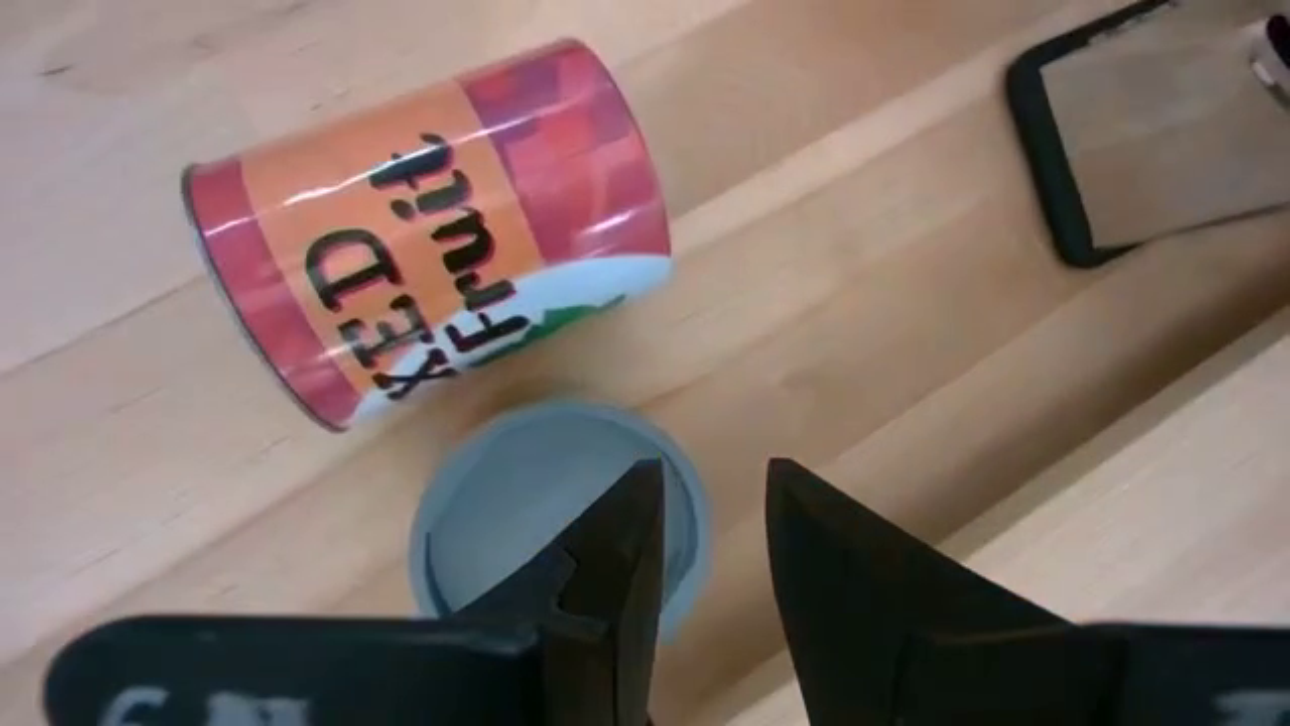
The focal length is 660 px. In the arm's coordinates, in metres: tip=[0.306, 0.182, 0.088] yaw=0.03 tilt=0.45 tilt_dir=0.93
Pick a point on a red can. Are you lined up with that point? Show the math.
Red can: pixel (434, 228)
Where the gripper would land: (607, 436)
Error right in the image: about -0.045 m
Error up in the image: about 0.045 m
Image right, in the arm's axes = (cos(yaw), sin(yaw)) = (cos(0.03), sin(0.03)) = (1.000, 0.030)
Image up, in the arm's axes = (-sin(yaw), cos(yaw)) = (-0.030, 1.000)
Move = error right * image right + error up * image up = -0.045 * (1.000, 0.030) + 0.045 * (-0.030, 1.000) = (-0.046, 0.044) m
New position = tip + move = (0.306, 0.182) + (-0.046, 0.044) = (0.260, 0.226) m
Distance to move = sqrt((-0.046)^2 + 0.044^2) = 0.064 m
Lined up (within 0.02 m)? 0.064 >= 0.02, so no
